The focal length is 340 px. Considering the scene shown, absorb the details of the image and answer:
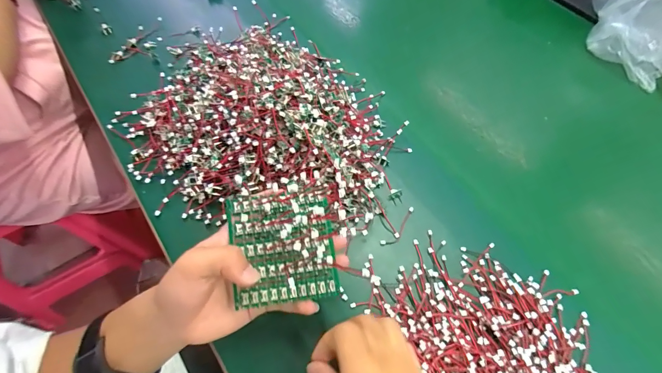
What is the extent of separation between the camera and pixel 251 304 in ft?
0.86

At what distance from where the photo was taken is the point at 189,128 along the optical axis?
0.38 metres

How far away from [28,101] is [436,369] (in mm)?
655

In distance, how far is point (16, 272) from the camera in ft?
3.46

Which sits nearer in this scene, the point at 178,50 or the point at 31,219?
the point at 178,50

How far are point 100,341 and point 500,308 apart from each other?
347 millimetres

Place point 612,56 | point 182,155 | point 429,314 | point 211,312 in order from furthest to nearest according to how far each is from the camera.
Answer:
point 612,56 > point 182,155 > point 429,314 > point 211,312

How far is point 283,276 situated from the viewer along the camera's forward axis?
0.879 ft

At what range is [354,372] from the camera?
8.43 inches

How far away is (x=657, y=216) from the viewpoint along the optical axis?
1.864 feet

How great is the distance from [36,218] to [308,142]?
590 millimetres

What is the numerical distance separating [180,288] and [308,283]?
0.09 meters

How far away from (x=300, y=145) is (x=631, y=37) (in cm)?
49.2

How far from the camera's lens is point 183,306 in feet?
0.80

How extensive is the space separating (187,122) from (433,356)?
34.1 centimetres

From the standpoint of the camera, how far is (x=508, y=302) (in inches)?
12.07

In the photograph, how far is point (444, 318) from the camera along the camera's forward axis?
0.30 m

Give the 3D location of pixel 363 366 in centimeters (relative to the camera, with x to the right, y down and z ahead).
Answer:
(2.1, 11.5, 21.7)

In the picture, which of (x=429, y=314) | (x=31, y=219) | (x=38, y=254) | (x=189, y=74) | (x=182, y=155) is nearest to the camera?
(x=429, y=314)

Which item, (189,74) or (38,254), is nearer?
(189,74)

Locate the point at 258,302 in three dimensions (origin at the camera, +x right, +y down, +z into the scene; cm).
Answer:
(-5.6, 8.9, 26.2)

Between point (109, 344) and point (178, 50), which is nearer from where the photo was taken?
point (109, 344)

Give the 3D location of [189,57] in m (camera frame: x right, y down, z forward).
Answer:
(-0.195, -0.178, 0.467)
